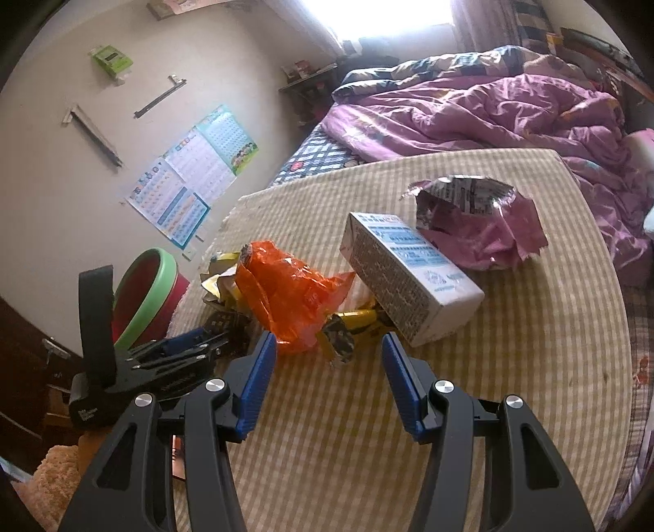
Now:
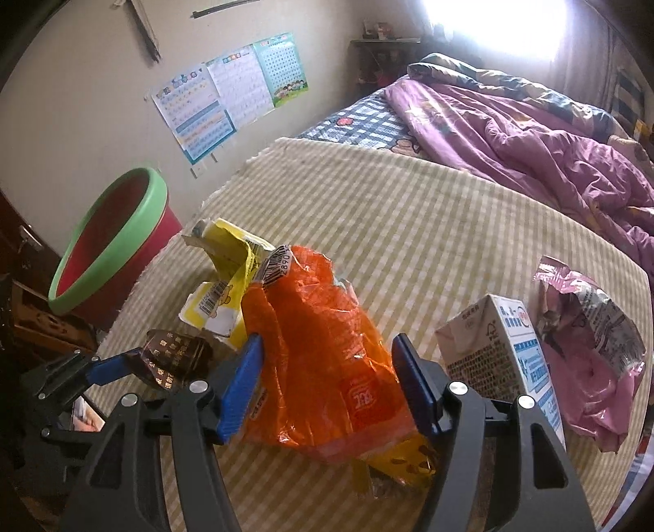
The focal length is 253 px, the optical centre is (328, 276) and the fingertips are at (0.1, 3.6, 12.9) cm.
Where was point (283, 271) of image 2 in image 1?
[250, 255]
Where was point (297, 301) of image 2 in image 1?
[261, 264]
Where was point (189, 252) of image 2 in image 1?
[202, 288]
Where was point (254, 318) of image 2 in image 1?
[244, 284]
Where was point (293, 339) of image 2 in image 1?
[267, 285]
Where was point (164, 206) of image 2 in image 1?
[176, 271]
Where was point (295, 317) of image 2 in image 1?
[264, 273]
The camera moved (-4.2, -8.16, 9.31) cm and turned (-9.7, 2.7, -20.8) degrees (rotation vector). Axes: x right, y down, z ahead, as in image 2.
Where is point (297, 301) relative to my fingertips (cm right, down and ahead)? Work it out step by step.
Match in image 1: (261, 264)
Lens distortion: small
Without the rotation = (261, 264) rotated by (9.7, -2.7, 20.8) degrees = (263, 194)
Disparity in y = 194 - 301 = -107 px
Pixels from centre = 194 - 276 = -82 px
Depth = (focal length · move down - pixels from centre · move ahead) / disparity = (253 · (-8.16) - (-82) · 9.31) / (-107) = (-2064.48 - (-763.42)) / (-107) = -1301.06 / (-107) = 12.2 cm
Right of the camera = (x - centre x) · depth / focal length = (297 - 328) · 12.2 / 253 = -1.5 cm
Down from the camera = (y - centre y) · depth / focal length = (301 - 276) · 12.2 / 253 = 1.2 cm
From the fingertips = (right, down, depth) - fingertips = (-1.5, 1.2, 12.2) - (0.1, 3.6, 12.9) = (-1.6, -2.4, -0.7) cm
Between the fingers? no
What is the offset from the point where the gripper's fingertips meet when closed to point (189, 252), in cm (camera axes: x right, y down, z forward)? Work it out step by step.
Match in image 1: (202, 288)
Lens distortion: noticeable, but triangulation still works here
Without the rotation = (202, 288) rotated by (9.7, -2.7, 20.8) degrees = (196, 196)
Disparity in y = 196 - 252 = -56 px
Pixels from centre = 196 - 276 = -80 px
Depth = (focal length · move down - pixels from centre · move ahead) / disparity = (253 · (-8.16) - (-80) · 9.31) / (-56) = (-2064.48 - (-744.8)) / (-56) = -1319.68 / (-56) = 23.6 cm
Right of the camera ≈ -14.6 cm
Down from the camera ≈ -2.5 cm
From the fingertips = (right, down, depth) - fingertips = (-14.6, -2.5, 23.6) - (0.1, 3.6, 12.9) = (-14.7, -6.1, 10.7) cm
Between the fingers? no
